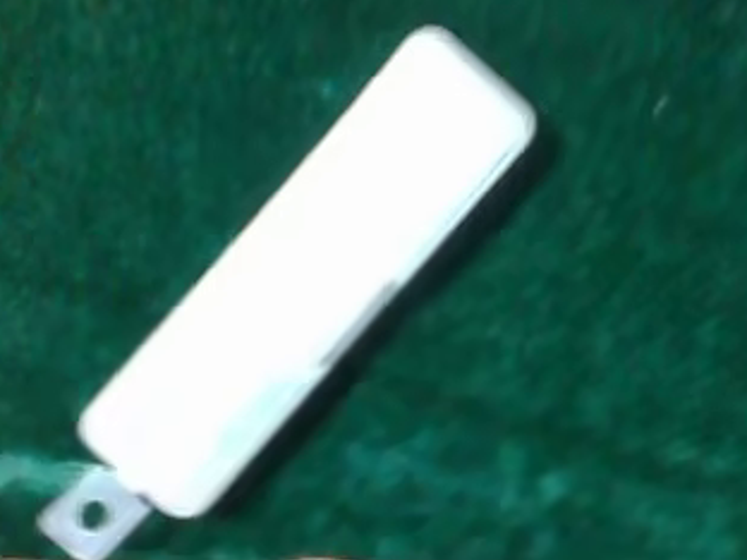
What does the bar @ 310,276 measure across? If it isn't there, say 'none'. 3.6 centimeters.
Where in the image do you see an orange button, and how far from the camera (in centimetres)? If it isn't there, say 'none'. none
